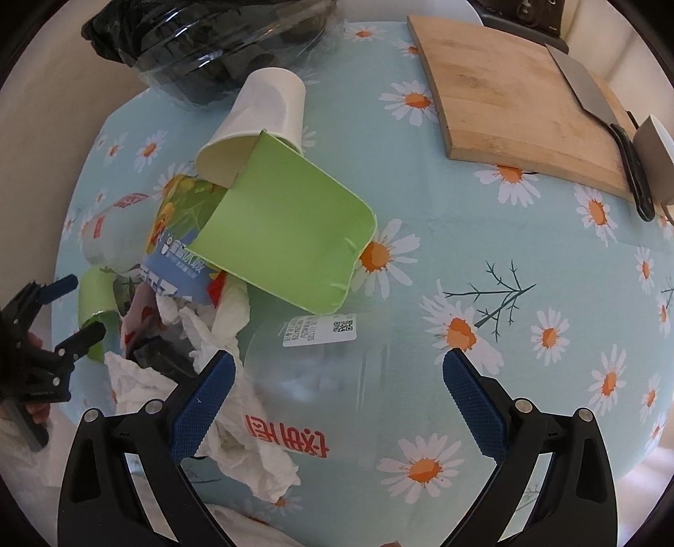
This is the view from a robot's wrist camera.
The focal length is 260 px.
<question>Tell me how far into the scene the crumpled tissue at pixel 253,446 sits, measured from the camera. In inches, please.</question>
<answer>4.1</answer>
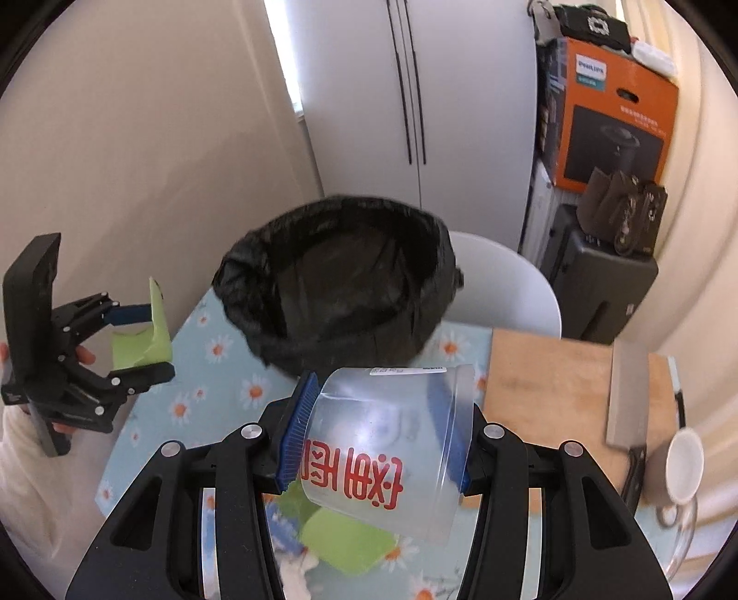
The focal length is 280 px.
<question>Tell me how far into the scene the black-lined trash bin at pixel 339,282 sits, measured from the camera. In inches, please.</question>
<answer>17.5</answer>
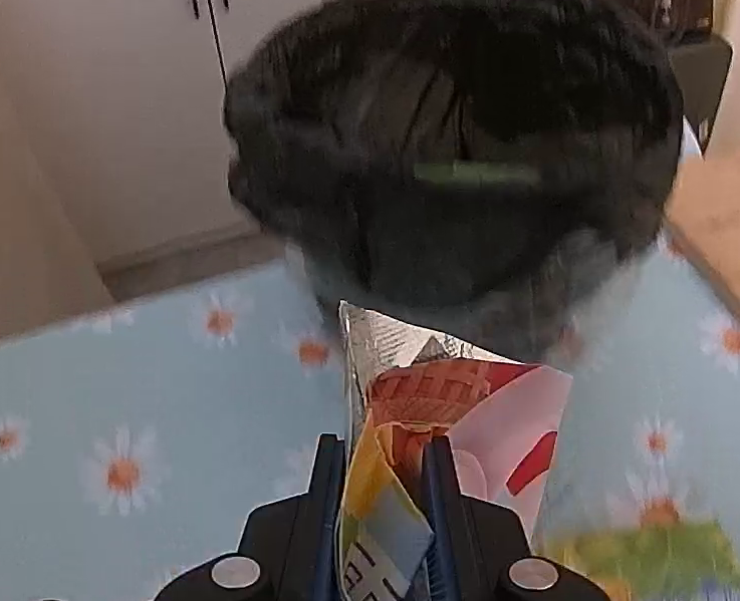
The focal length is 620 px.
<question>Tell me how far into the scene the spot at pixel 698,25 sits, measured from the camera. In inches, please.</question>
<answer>37.3</answer>
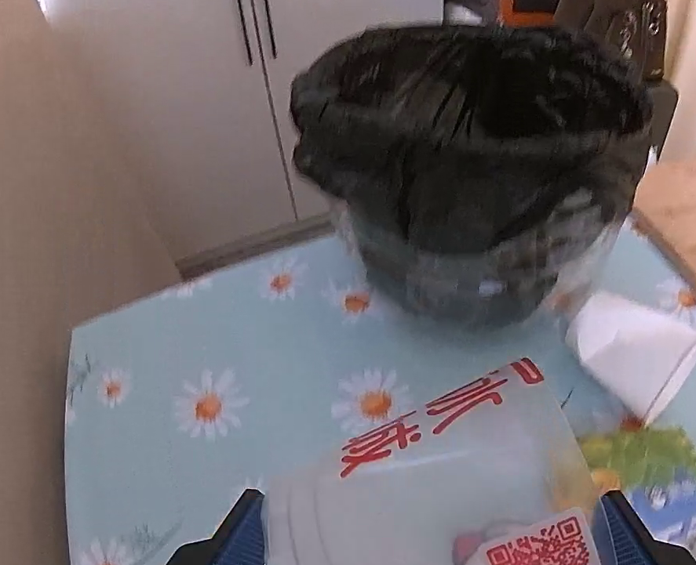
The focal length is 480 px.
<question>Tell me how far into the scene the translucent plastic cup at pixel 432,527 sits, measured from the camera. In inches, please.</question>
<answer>3.2</answer>
